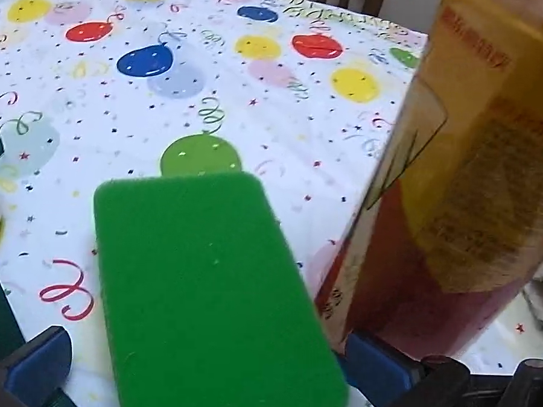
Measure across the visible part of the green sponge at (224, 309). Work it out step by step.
True size ≈ 6.6 cm
Endpoints: (107, 329), (308, 296)
Apparent size = √((308 - 107)² + (329 - 296)²) = 204 px
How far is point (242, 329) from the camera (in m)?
0.135
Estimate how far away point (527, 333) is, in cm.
17.7
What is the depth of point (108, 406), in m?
0.143
